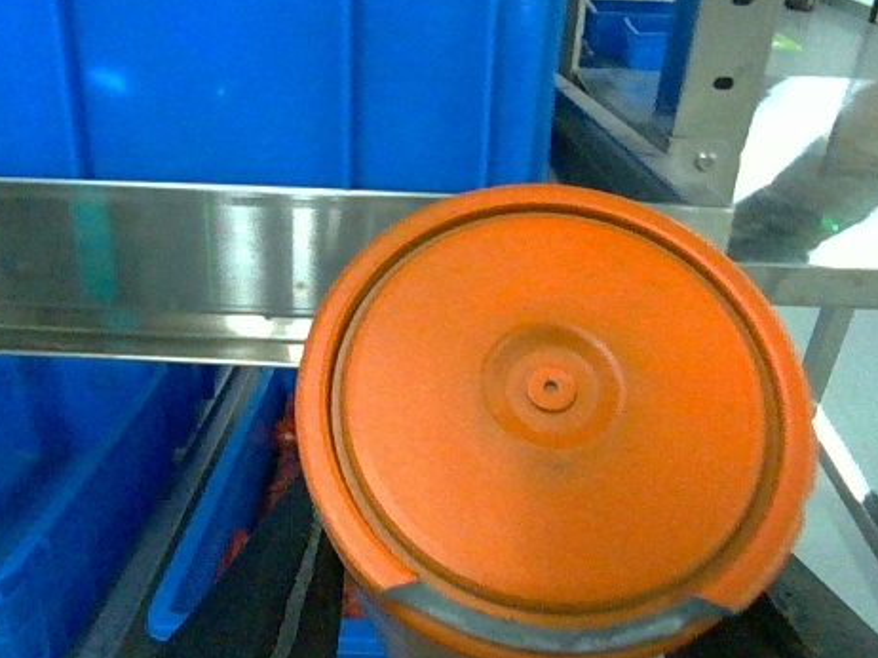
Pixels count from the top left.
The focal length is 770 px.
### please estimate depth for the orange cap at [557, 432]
6.6 cm

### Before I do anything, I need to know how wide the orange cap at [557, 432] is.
4.3 cm

